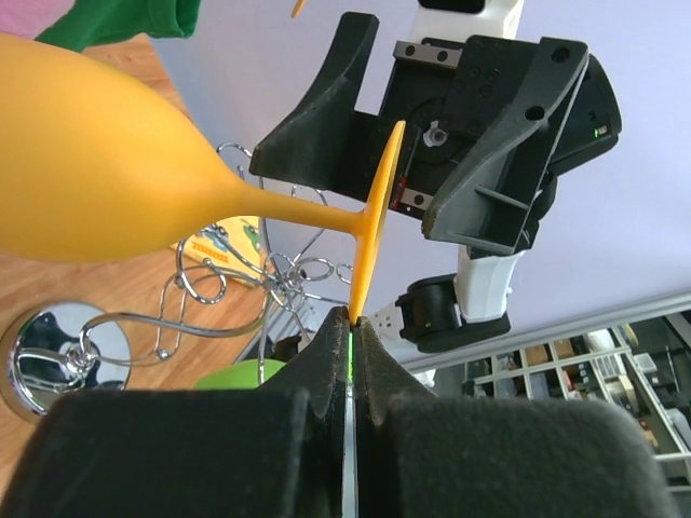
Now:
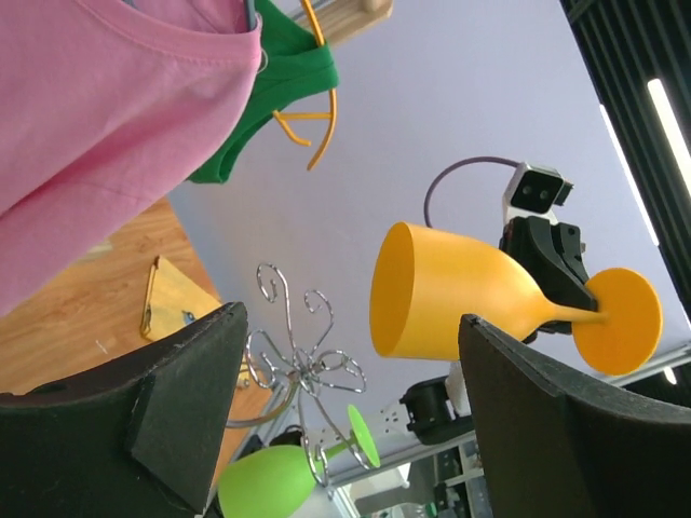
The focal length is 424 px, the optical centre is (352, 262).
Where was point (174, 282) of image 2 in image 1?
hidden
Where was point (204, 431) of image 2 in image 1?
on the gripper
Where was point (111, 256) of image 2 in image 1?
hidden
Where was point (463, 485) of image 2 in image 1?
[491, 384]
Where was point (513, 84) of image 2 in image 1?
out of view
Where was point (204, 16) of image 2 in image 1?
out of view
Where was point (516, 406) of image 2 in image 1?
on the gripper
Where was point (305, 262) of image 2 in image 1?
hidden
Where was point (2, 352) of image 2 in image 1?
out of view
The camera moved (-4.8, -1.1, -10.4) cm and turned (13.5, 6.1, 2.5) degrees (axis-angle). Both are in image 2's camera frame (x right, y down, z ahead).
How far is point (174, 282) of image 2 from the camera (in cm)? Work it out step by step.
Match in image 1: hidden, so can't triangulate
Depth by eye ≈ 84.1 cm
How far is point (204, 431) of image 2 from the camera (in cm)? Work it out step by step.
Match in image 1: it moves with the camera, so can't triangulate
Depth by eye ≈ 11.1 cm
